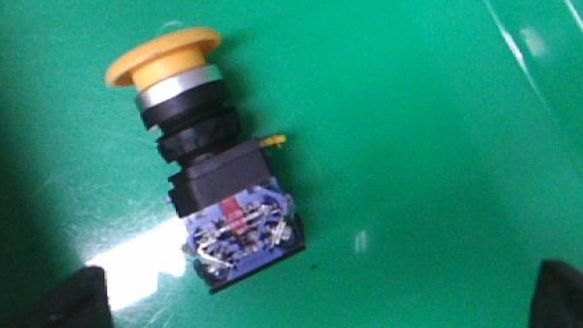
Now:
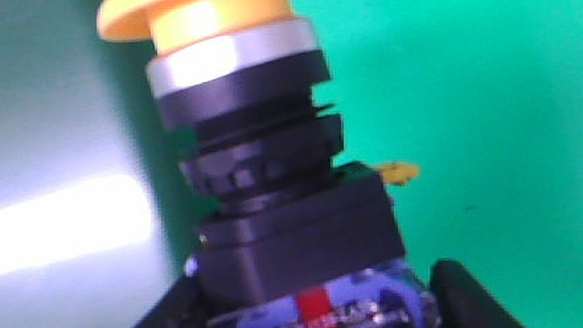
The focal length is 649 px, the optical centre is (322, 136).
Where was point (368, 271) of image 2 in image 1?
moved
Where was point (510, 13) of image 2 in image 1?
[315, 50]
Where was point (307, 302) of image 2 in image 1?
moved
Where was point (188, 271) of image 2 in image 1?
on the gripper
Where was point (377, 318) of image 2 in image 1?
moved
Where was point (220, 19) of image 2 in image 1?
moved
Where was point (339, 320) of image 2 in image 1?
moved
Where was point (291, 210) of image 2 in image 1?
moved
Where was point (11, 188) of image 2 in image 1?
out of view
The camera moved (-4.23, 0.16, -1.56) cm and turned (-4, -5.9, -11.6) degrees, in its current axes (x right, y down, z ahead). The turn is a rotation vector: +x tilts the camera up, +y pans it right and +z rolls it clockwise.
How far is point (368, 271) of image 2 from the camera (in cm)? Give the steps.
Match in image 1: it moved, so can't triangulate
Depth by eye ≈ 9.4 cm
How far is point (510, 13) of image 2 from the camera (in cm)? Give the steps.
Match in image 1: (315, 50)
Lens distortion: small
Without the rotation = (315, 50) rotated by (4, 5.9, 11.6) degrees = (404, 10)
Shift in x = 404 - 510 = -106 px
Pixels from centre = 404 - 322 = 82 px
Depth = (focal length × move right - pixels from centre × move ahead) / shift = (649 × (-4.23) - 82 × (-1.56)) / (-106) = (-2745.27 - (-127.92)) / (-106) = -2617.35 / (-106) = 24.7 cm
